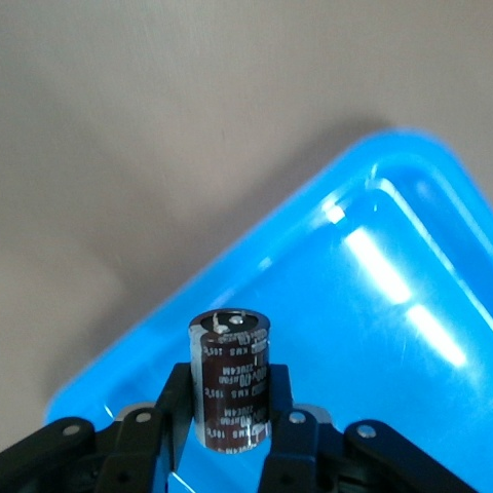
Query: gripper aperture needed for the capacitor seen at x=229, y=378? (Unit: centimetres) Tell me briefly.
Result: From the image, the width of the capacitor seen at x=229, y=378 is estimated at 2.6 cm.
Query: Next: overall length of the capacitor seen at x=229, y=378. (Unit: centimetres) Tell me briefly.
Result: At its longest, the capacitor seen at x=229, y=378 measures roughly 5.0 cm.
